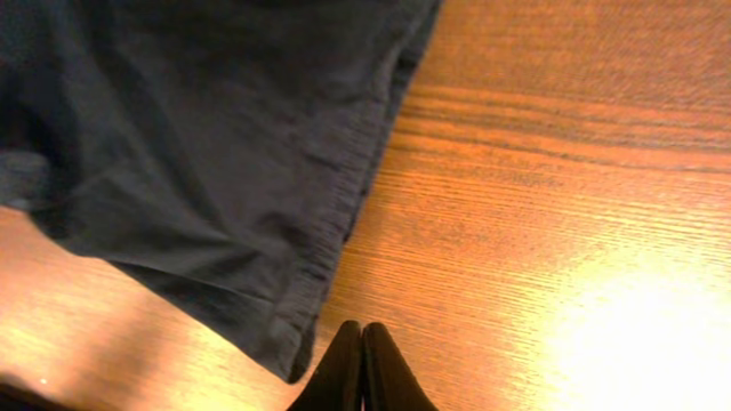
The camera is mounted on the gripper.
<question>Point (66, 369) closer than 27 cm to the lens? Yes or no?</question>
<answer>no</answer>
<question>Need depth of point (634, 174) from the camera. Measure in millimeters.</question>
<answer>It's roughly 178 mm from the lens.</answer>
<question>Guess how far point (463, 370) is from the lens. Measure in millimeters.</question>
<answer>Close to 233 mm.</answer>
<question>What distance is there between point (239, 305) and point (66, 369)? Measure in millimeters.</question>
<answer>Best guess: 258 mm.</answer>
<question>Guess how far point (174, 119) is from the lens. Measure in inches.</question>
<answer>The camera is 9.6 in from point (174, 119).</answer>
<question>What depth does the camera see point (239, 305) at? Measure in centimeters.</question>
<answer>Point (239, 305) sits about 26.3 cm away.</answer>
